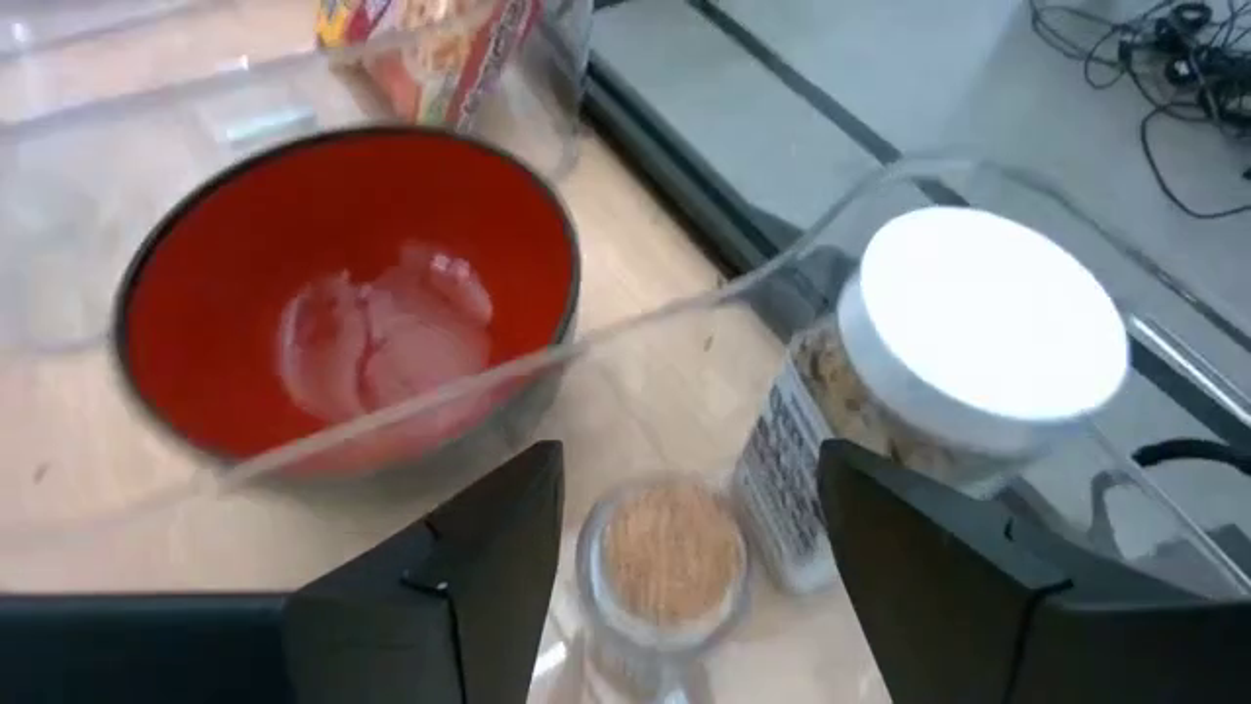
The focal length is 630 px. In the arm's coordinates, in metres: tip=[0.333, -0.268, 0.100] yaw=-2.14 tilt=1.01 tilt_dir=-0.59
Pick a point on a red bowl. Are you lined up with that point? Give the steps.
Red bowl: at (352, 294)
Spot straight below the gripper: (652, 608)
Offset right in the image ≈ -0.095 m
Offset up in the image ≈ 0.082 m
Image right, in the arm's axes = (cos(yaw), sin(yaw)) = (cos(-2.14), sin(-2.14)) = (-0.539, -0.842)
Image up, in the arm's axes = (-sin(yaw), cos(yaw)) = (0.842, -0.539)
Move = offset right × image right + offset up × image up = -0.095 × (-0.539, -0.842) + 0.082 × (0.842, -0.539) = (0.120, 0.036) m
Goal = tip + move = (0.333, -0.268) + (0.120, 0.036) = (0.453, -0.232) m
Distance to move = √(0.120² + 0.036²) = 0.125 m
Lined up (within 0.02 m)? 0.125 ≥ 0.02, so no
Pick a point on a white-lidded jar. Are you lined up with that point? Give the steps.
White-lidded jar: at (988, 333)
Spot straight below the gripper: (652, 608)
Offset right in the image ≈ 0.047 m
Offset up in the image ≈ 0.012 m
Image right, in the arm's axes = (cos(yaw), sin(yaw)) = (cos(-2.14), sin(-2.14)) = (-0.539, -0.842)
Image up, in the arm's axes = (-sin(yaw), cos(yaw)) = (0.842, -0.539)
Move = offset right × image right + offset up × image up = 0.047 × (-0.539, -0.842) + 0.012 × (0.842, -0.539) = (-0.015, -0.046) m
Goal = tip + move = (0.333, -0.268) + (-0.015, -0.046) = (0.318, -0.314) m
Distance to move = √((-0.015)² + (-0.046)²) = 0.048 m
Lined up (within 0.02 m)? 0.048 ≥ 0.02, so no
